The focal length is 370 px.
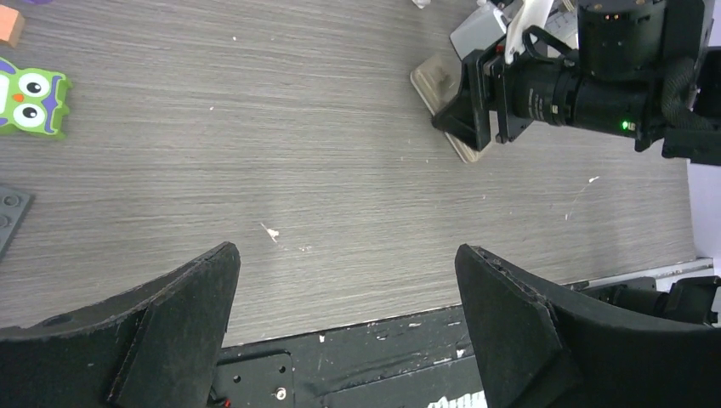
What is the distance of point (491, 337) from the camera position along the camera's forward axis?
114 millimetres

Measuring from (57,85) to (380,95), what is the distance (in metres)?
0.287

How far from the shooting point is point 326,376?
363 millimetres

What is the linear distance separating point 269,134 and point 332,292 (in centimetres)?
16.9

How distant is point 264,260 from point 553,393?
29.7 centimetres

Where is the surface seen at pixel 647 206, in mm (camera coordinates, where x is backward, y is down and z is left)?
(-622, 3, -491)

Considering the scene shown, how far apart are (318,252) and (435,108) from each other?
0.222 m

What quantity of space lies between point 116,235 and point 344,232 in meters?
0.202

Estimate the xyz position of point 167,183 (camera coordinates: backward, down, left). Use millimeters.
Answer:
(-315, -19, 167)

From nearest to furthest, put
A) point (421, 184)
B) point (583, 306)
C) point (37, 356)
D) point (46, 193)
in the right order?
point (37, 356)
point (583, 306)
point (46, 193)
point (421, 184)

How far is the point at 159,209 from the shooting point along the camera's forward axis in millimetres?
311

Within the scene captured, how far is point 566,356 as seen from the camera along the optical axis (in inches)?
2.98

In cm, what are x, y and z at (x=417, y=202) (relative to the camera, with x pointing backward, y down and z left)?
(-42.3, -0.3, -6.6)

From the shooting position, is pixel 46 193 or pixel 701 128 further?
pixel 46 193

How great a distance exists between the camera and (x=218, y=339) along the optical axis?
0.122 m

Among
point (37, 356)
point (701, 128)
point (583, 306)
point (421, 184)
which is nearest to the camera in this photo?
point (37, 356)

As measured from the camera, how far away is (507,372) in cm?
10.4

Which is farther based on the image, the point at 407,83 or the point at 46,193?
the point at 407,83

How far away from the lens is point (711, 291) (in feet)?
1.440

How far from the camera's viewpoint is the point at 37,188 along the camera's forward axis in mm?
277

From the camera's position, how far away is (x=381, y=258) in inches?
15.68

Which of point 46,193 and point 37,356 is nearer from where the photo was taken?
point 37,356

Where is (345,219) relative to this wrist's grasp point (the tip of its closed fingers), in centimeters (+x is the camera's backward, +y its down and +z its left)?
(-23.4, -0.3, 1.2)

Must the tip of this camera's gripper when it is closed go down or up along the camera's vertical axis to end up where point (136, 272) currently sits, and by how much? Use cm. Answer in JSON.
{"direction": "down", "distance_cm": 3.7}

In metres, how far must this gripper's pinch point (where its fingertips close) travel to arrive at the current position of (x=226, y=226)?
0.219

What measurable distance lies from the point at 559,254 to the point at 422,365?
26.4 cm

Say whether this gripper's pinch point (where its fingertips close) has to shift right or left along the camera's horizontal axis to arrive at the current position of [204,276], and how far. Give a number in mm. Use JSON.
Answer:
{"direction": "left", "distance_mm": 44}
